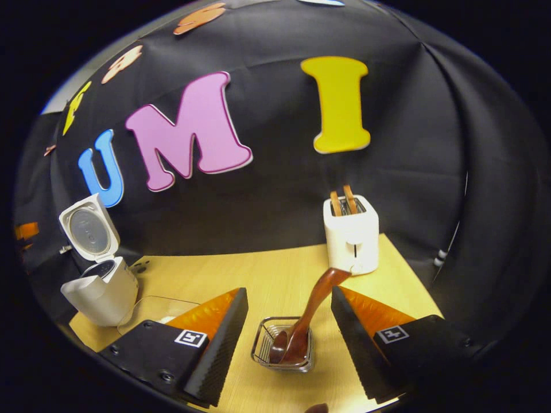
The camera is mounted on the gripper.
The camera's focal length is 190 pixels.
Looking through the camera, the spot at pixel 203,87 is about 33 cm away.
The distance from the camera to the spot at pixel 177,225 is 58 cm.
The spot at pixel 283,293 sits 39 cm from the camera.
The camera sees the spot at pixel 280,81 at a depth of 33 cm.
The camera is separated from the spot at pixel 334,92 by 33 cm.
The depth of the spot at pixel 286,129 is 40 cm.
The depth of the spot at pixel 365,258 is 36 cm.
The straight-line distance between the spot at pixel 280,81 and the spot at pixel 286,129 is 14 cm.
